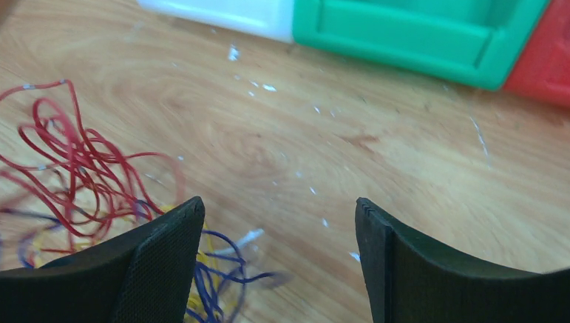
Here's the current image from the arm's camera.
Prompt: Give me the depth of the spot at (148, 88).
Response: 24.5 centimeters, roughly.

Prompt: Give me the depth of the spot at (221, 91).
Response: 23.1 centimeters, roughly.

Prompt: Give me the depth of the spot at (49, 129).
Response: 25.3 centimeters, roughly.

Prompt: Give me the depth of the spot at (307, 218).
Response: 19.4 centimeters, roughly.

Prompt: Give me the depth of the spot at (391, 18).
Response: 17.1 centimeters, roughly.

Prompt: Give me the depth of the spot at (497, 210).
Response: 17.4 centimeters, roughly.

